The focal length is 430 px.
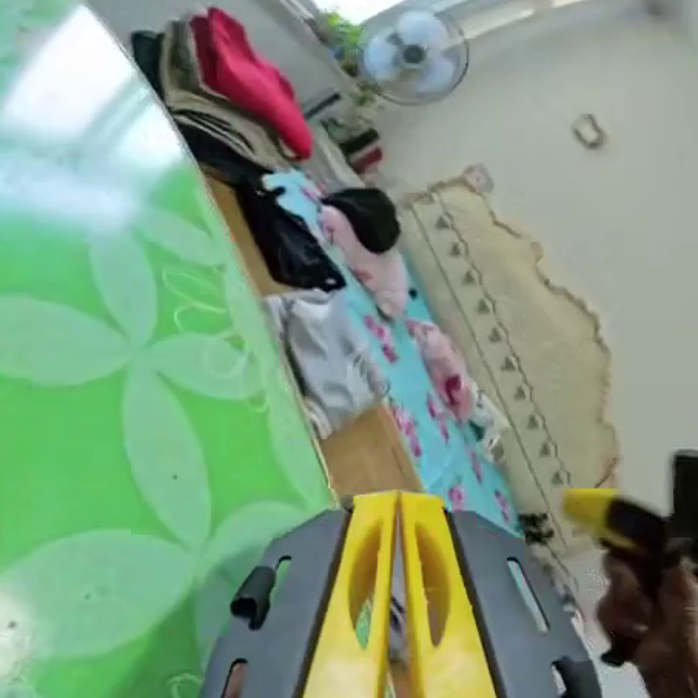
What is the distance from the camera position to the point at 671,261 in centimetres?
229.0

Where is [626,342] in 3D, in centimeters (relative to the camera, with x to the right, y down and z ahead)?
(164.9, -14.5, 234.2)

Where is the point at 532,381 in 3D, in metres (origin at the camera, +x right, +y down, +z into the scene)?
(1.103, 0.150, 2.505)

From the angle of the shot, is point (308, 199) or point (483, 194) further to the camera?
point (483, 194)

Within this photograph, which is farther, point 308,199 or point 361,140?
point 361,140

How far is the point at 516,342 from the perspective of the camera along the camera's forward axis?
259.2 cm

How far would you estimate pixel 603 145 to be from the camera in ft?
8.306

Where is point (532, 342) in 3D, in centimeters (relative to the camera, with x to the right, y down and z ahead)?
(110.4, -8.5, 254.7)

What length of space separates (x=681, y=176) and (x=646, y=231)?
1.681ft

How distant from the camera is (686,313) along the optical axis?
2.204 meters

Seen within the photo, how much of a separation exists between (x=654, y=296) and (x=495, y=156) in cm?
138.5

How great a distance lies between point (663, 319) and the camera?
2.261 metres

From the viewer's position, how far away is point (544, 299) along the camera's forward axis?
2.561m

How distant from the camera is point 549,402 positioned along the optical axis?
2.437 metres

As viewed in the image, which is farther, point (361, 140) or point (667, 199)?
point (361, 140)

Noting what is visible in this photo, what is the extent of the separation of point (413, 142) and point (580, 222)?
1.309m

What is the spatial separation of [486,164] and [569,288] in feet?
3.449

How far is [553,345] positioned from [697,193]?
1474 mm

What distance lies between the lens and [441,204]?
2986mm

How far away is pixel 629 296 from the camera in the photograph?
2.374 m

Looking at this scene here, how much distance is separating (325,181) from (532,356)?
1.741m
